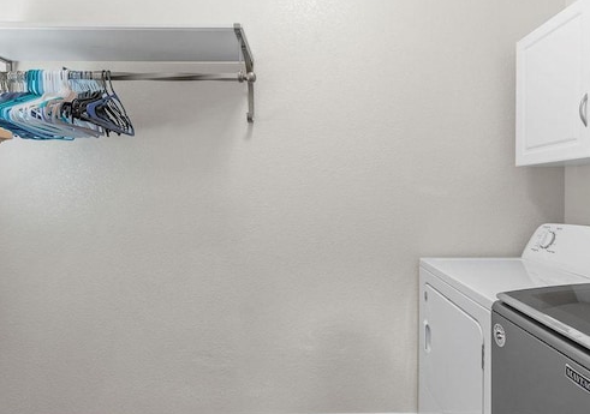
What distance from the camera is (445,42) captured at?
224 cm

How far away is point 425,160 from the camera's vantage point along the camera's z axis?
2.23 meters

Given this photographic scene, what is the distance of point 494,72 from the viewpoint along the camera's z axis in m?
2.23

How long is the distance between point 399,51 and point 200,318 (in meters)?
1.63

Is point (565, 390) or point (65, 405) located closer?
point (565, 390)

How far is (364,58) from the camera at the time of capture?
222cm

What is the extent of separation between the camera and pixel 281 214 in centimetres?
221

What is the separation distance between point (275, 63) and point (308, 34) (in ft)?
0.69

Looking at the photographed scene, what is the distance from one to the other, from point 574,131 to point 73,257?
2229 millimetres

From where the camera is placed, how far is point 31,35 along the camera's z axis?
1818mm

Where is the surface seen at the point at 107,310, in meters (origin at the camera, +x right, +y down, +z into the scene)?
(-0.91, 0.50, 2.20)

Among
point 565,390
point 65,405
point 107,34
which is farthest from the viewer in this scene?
point 65,405

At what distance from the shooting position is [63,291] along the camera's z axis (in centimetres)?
219

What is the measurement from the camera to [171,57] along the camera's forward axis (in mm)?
2090

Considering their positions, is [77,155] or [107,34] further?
[77,155]

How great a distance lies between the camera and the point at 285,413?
2200 millimetres

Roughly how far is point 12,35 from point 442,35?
1.88 m

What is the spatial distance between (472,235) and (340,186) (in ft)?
2.32

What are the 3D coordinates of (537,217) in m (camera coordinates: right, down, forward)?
(1.23, 0.05, 2.25)

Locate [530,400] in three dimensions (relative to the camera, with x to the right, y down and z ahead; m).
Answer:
(0.56, 0.46, 1.04)

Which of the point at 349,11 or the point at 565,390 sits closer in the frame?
the point at 565,390

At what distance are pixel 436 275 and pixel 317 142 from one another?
0.84 meters

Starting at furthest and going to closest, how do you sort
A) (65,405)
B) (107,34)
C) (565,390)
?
(65,405) → (107,34) → (565,390)
